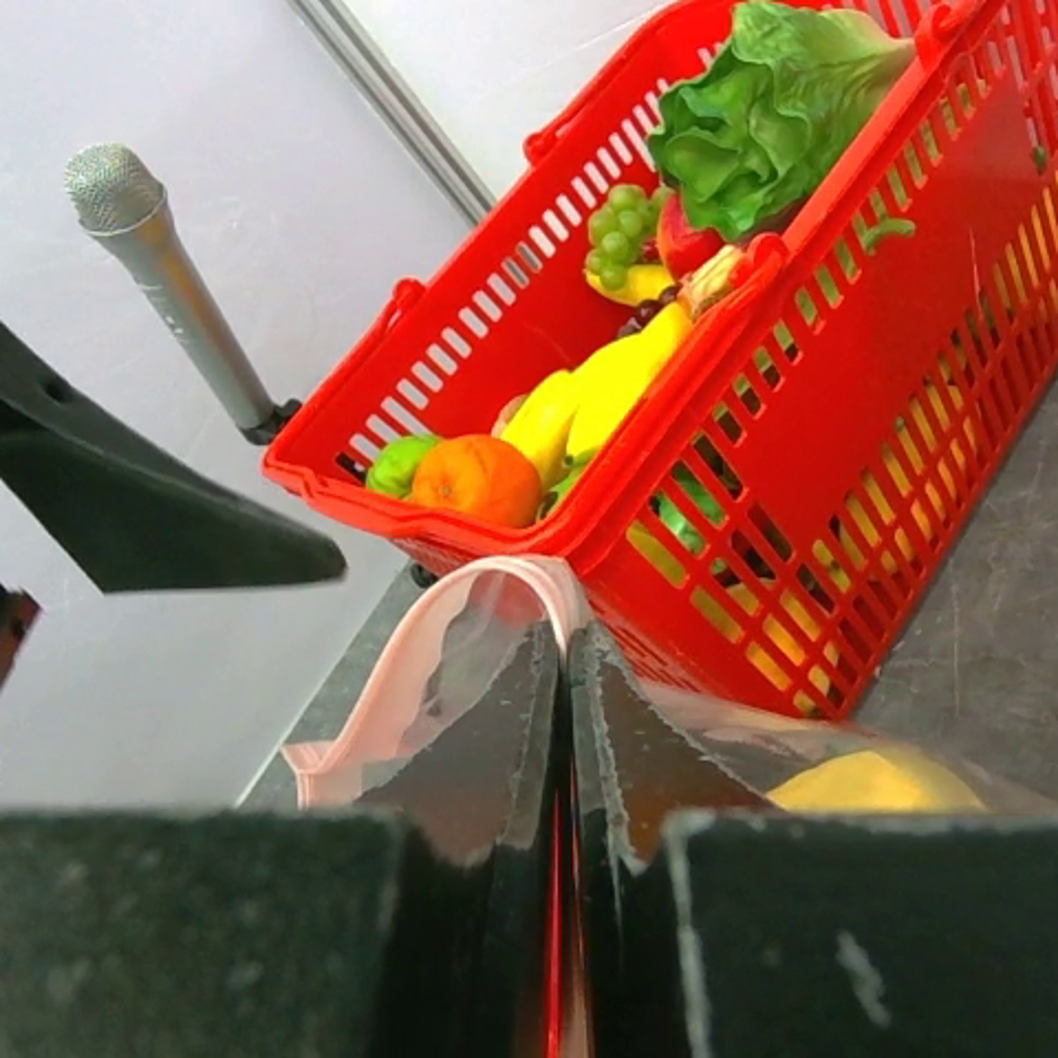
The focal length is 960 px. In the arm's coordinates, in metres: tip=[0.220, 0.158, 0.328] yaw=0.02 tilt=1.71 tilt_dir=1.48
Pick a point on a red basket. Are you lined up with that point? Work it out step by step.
Red basket: pixel (843, 397)
Going straight down, the gripper lands at: (564, 639)
Offset right in the image ≈ 0.028 m
Offset up in the image ≈ 0.259 m
Image right, in the arm's axes = (cos(yaw), sin(yaw)) = (cos(0.02), sin(0.02)) = (1.000, 0.020)
Image up, in the arm's axes = (-sin(yaw), cos(yaw)) = (-0.020, 1.000)
Move = offset right * image right + offset up * image up = 0.028 * (1.000, 0.020) + 0.259 * (-0.020, 1.000) = (0.023, 0.260) m
Goal = tip + move = (0.220, 0.158) + (0.023, 0.260) = (0.243, 0.418) m
Distance to move = sqrt(0.023^2 + 0.260^2) = 0.261 m
Lined up (within 0.02 m)? 0.261 >= 0.02, so no
